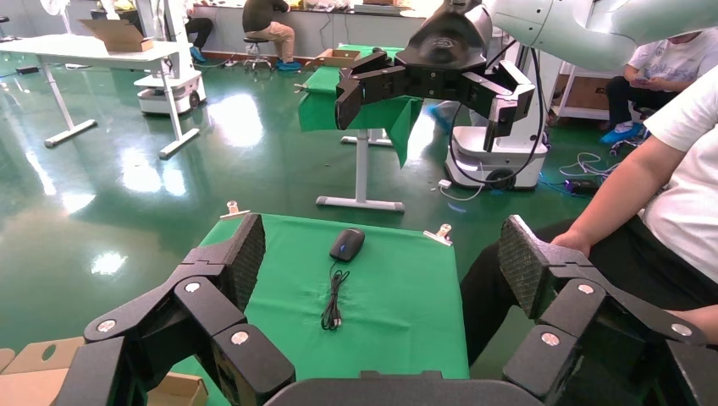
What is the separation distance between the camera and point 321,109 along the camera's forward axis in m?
1.740

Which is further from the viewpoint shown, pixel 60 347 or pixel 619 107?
pixel 619 107

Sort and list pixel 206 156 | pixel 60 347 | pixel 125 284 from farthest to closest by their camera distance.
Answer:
pixel 206 156
pixel 125 284
pixel 60 347

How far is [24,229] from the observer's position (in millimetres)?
2009

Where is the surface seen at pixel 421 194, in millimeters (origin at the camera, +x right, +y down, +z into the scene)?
(397, -86, 2385)

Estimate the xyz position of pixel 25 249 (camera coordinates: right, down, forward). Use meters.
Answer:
(-1.718, 0.219, 1.878)

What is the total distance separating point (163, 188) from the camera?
2402mm

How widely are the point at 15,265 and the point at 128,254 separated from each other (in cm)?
50.1

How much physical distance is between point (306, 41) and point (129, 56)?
286.7 centimetres

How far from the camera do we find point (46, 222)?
206.2 cm

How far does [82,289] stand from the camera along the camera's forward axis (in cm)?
168.1

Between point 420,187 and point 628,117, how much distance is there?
1839 millimetres

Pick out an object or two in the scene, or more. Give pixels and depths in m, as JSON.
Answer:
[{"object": "black mouse", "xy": [347, 244], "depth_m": 0.835}, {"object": "seated person", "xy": [644, 194], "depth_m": 0.668}]

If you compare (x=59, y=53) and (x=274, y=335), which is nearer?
(x=274, y=335)

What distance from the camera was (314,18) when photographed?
15.448 ft

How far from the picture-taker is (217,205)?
2.272m

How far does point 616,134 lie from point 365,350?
318.3 cm

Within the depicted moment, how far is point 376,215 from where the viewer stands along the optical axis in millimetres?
2170
